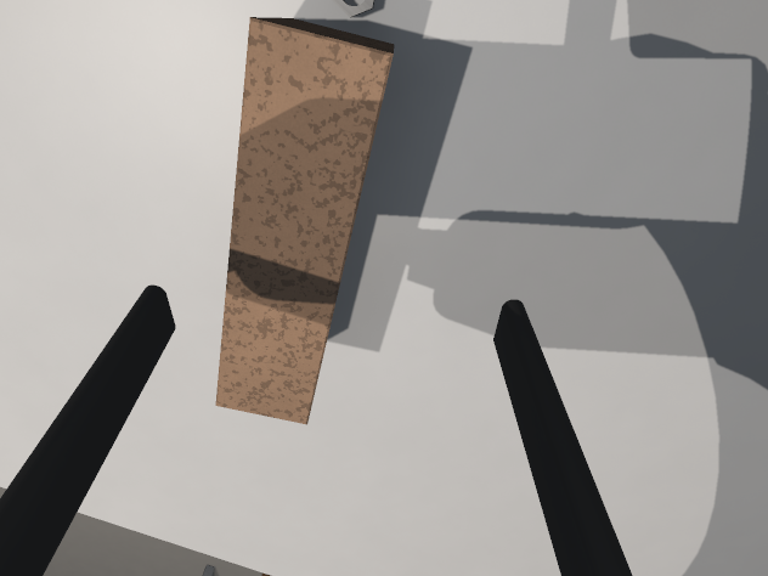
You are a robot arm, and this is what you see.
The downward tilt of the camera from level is 59 deg.
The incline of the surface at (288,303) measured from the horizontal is 0 deg.
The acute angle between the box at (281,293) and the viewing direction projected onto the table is 12 deg.
